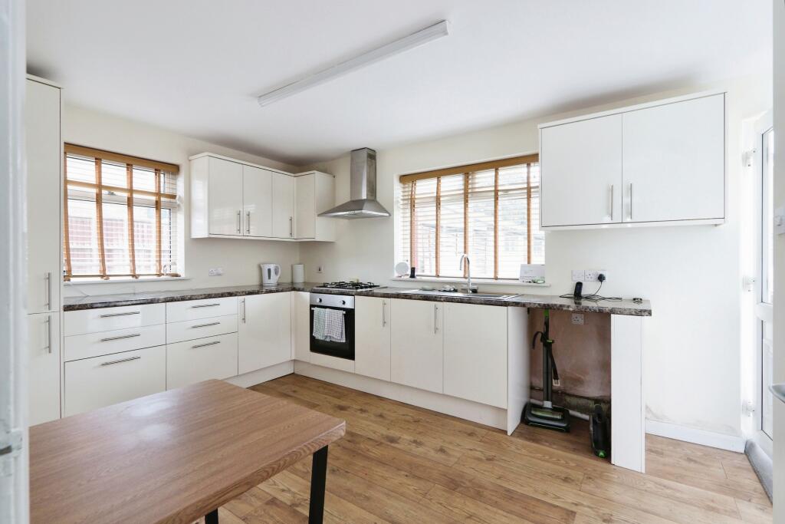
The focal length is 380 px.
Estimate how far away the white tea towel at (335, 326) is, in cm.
376.0
